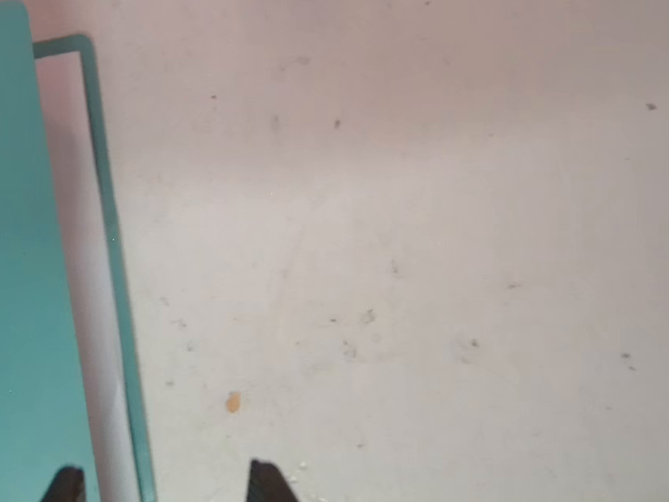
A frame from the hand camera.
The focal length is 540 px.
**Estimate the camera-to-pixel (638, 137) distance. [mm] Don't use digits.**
two hundred sixty-two millimetres

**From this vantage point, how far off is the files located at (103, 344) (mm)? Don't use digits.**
two hundred eleven millimetres

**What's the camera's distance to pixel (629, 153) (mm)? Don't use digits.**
two hundred sixty-one millimetres

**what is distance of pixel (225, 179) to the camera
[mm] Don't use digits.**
two hundred twenty-four millimetres

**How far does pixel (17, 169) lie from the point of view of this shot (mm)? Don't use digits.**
two hundred two millimetres

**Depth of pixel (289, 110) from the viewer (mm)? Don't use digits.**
two hundred thirty millimetres

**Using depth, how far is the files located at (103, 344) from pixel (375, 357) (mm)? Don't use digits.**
one hundred eleven millimetres

